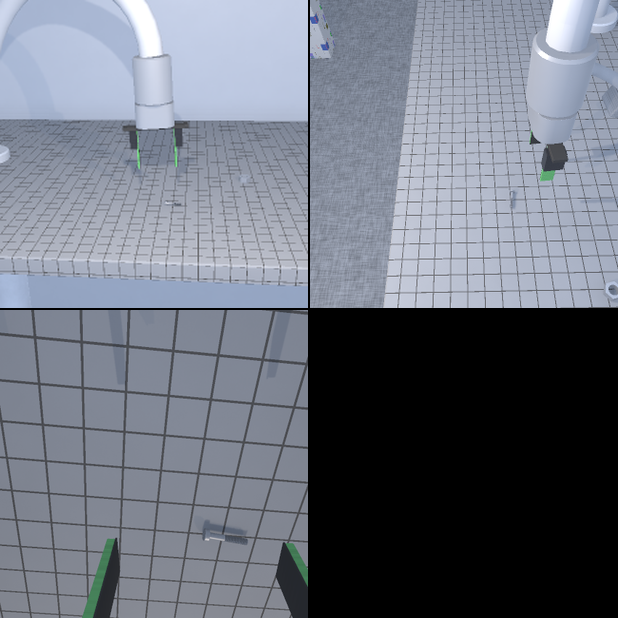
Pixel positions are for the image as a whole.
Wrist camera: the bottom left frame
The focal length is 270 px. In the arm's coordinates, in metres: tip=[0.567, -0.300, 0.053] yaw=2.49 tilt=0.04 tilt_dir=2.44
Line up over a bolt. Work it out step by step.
Bolt: pixel (222, 537)
Where the gripper would land: (186, 478)
Error right in the image ~ 0.023 m
Error up in the image ~ -0.040 m
Image right, in the arm's axes = (cos(yaw), sin(yaw)) = (cos(2.49), sin(2.49)) = (-0.795, 0.606)
Image up, in the arm's axes = (-sin(yaw), cos(yaw)) = (-0.606, -0.795)
Move = error right * image right + error up * image up = 0.023 * (-0.795, 0.606) + (-0.040) * (-0.606, -0.795) = (0.006, 0.046) m
New position = tip + move = (0.567, -0.300) + (0.006, 0.046) = (0.573, -0.254) m
Distance to move = sqrt(0.006**2 + 0.046**2) = 0.046 m
Lined up to begin with (within 0.02 m)? 0.046 >= 0.02, so no
